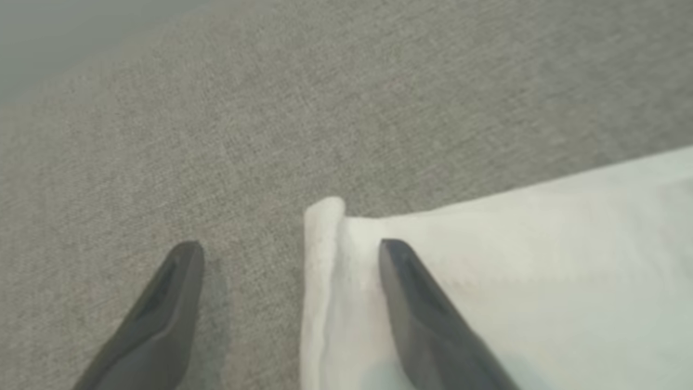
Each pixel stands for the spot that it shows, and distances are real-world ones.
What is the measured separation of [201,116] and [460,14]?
8.1cm

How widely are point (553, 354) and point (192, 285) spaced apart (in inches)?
2.76

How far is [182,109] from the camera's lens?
135mm

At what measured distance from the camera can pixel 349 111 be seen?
124 mm

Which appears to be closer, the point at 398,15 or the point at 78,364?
the point at 78,364

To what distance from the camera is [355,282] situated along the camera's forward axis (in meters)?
0.099

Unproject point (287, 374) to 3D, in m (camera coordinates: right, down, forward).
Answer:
(-0.012, 0.036, 0.090)

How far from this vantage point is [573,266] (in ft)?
0.317

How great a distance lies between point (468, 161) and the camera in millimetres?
111

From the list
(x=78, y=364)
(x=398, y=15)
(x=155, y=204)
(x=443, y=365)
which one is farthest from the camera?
(x=398, y=15)

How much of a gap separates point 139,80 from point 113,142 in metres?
0.027

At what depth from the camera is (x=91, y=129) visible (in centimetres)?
13.7

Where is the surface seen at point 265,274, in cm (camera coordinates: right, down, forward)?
(-1.8, 1.8, 10.2)

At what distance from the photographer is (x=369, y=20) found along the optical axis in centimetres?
14.4

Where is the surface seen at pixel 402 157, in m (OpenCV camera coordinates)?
(0.014, -0.009, 0.114)

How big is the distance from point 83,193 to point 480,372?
11.2 cm

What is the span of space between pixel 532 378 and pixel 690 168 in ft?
0.189

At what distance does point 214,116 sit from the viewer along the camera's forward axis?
0.131 meters

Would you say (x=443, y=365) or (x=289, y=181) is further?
(x=289, y=181)

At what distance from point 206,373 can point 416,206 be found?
0.059 metres

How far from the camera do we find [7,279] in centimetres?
11.0

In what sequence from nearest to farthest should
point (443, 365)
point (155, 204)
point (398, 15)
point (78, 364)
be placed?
point (443, 365), point (78, 364), point (155, 204), point (398, 15)

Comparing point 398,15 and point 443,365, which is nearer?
point 443,365
